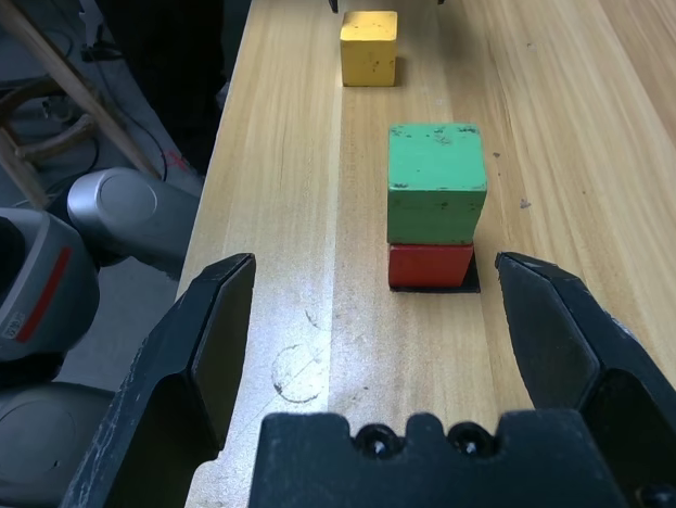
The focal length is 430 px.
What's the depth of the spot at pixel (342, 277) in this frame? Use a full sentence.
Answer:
In this image, the depth of the spot at pixel (342, 277) is roughly 24.2 cm.
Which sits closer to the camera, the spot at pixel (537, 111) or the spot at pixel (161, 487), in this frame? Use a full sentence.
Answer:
Weighing the spot at pixel (537, 111) against the spot at pixel (161, 487) for camera distance, the nearer is the spot at pixel (161, 487).
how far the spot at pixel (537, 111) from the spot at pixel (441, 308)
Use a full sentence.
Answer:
Measured point to point, the spot at pixel (537, 111) and the spot at pixel (441, 308) are 17.2 cm apart.
